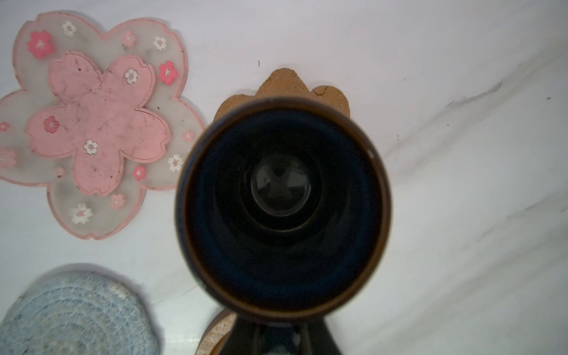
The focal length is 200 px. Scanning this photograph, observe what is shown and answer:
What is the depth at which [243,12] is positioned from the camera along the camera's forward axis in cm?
15.4

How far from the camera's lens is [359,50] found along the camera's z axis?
157 millimetres

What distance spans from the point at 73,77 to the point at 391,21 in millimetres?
246

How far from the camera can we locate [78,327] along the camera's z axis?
0.139m

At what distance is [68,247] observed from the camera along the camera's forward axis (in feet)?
0.473

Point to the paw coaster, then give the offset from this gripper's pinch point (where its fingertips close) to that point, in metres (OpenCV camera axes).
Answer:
[282, 83], offset (0.006, -0.109, 0.053)

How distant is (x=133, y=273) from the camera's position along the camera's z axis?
14.6 centimetres

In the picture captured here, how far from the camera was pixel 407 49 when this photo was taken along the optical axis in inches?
6.26

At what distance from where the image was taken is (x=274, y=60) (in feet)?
0.505

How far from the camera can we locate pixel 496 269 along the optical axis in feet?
0.520

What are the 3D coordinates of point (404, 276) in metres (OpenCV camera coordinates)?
(0.101, 0.079, 0.155)

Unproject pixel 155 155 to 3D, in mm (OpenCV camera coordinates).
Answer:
(-89, -8, 147)

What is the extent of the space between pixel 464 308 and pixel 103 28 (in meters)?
0.342

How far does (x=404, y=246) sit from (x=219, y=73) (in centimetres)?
19.1

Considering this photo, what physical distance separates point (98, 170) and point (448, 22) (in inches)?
11.52
